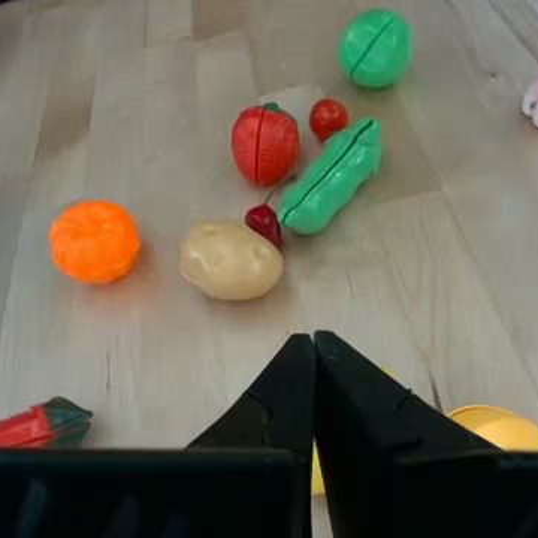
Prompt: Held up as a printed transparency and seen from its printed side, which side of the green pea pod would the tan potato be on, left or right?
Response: left

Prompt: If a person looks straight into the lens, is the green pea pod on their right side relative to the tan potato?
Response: no

